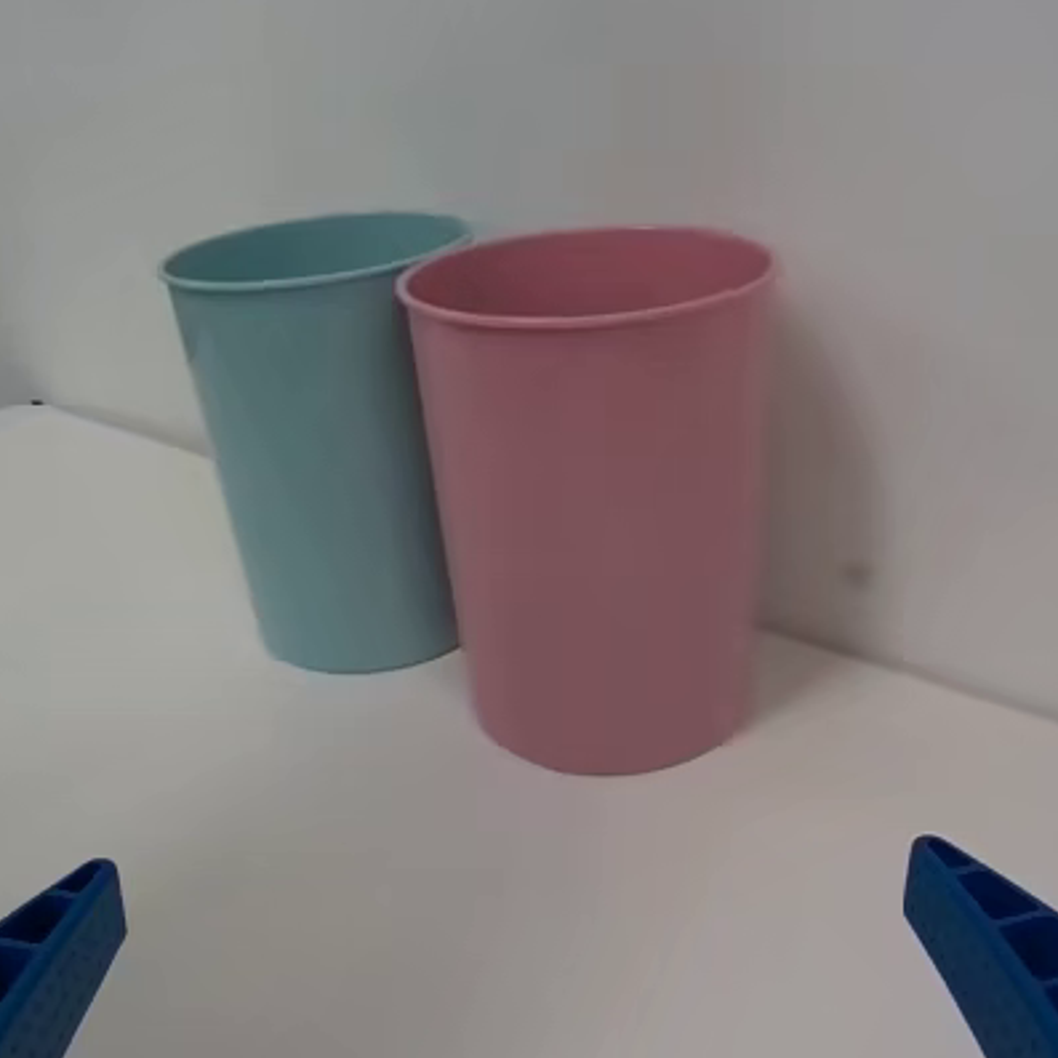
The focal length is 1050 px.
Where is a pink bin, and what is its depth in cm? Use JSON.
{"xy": [598, 449], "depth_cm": 40.9}
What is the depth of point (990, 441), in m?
0.467
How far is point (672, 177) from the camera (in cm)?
50.6
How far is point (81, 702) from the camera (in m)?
0.584
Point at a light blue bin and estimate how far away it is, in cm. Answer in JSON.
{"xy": [305, 366], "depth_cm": 49.3}
